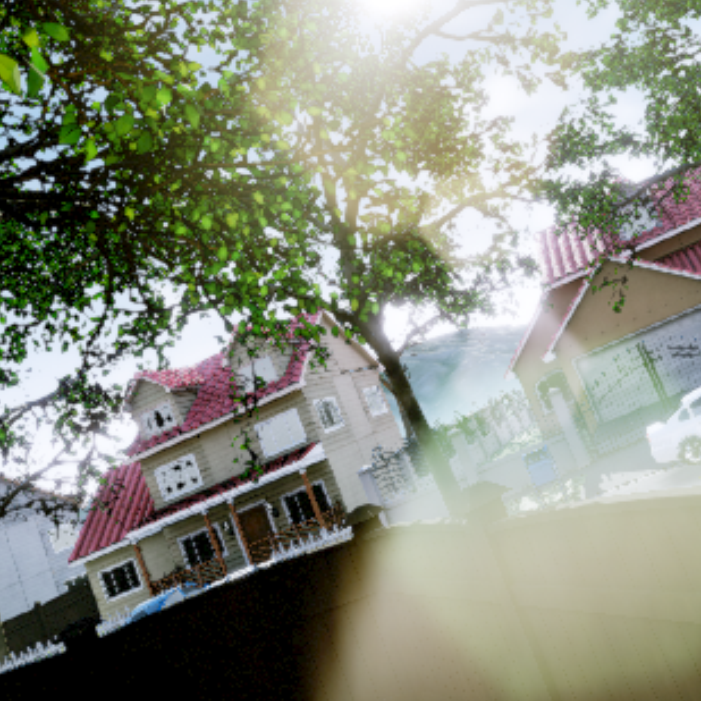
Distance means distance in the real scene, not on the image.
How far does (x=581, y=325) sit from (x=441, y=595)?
70.2ft

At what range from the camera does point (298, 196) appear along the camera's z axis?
7916 millimetres

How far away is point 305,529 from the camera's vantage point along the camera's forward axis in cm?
2826

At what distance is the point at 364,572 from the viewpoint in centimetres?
692

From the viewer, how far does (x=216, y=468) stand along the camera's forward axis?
104 feet

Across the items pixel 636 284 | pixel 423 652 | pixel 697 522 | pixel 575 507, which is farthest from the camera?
pixel 636 284

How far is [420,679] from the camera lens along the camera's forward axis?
6.65m

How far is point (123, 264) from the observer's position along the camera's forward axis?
14.8 meters

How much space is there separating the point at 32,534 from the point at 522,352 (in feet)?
99.5

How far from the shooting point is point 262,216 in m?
7.51

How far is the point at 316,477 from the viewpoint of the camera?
30.0m

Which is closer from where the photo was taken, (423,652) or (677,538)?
(677,538)

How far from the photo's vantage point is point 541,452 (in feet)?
59.7

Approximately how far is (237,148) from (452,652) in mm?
4697

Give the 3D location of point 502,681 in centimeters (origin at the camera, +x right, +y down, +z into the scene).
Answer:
(108, 227, 512)

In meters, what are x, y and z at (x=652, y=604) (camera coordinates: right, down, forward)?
(1.40, 1.17, 3.27)

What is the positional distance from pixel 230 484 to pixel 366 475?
7.92 metres

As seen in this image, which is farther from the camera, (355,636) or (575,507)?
(355,636)

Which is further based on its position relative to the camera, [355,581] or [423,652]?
[355,581]

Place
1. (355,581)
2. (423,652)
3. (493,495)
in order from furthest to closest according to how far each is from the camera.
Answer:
1. (355,581)
2. (423,652)
3. (493,495)

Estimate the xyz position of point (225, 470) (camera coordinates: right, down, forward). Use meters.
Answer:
(-4.76, 4.75, 31.66)

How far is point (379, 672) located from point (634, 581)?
4.06 m

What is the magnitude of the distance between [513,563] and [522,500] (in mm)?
16679
